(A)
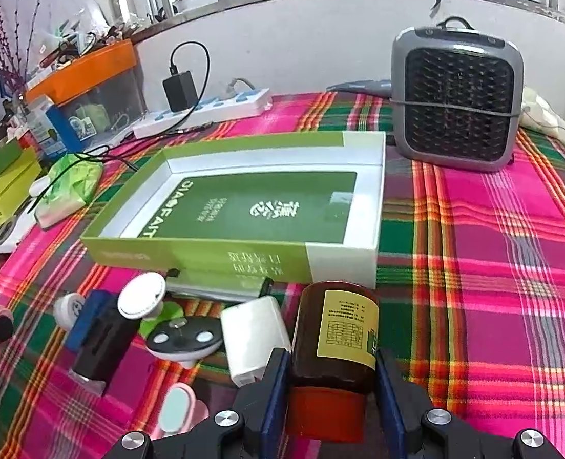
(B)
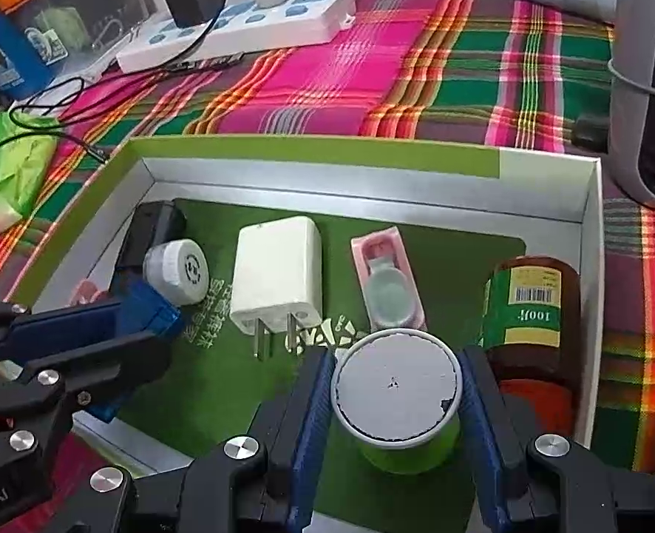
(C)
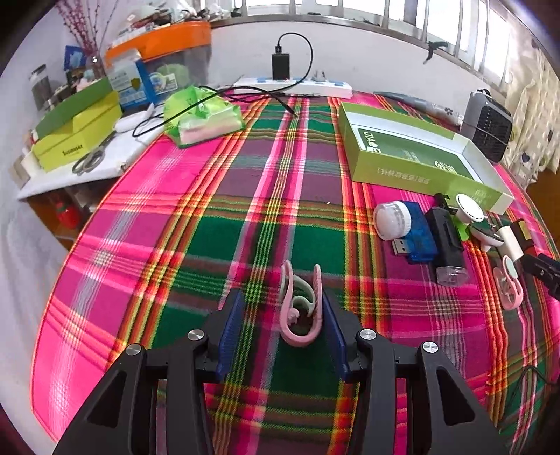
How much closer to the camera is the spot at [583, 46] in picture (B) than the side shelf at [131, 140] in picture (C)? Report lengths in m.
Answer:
0.040
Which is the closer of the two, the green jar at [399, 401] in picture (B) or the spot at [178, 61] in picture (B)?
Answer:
green jar at [399, 401] in picture (B)
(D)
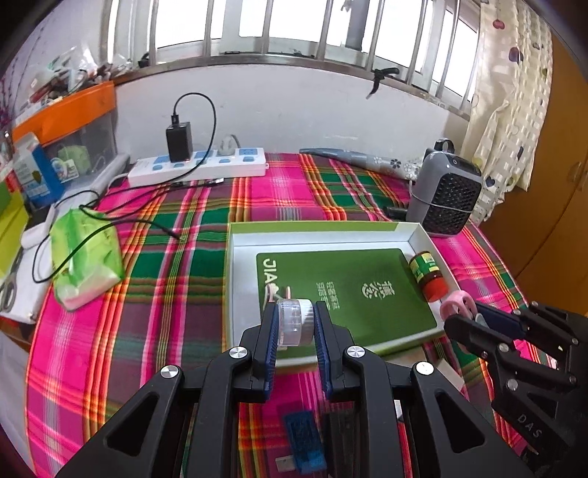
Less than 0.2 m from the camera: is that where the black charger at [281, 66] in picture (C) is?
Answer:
nope
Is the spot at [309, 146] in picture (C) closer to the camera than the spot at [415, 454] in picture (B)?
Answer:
nope
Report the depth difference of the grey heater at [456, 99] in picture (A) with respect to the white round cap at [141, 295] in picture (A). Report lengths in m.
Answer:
0.048
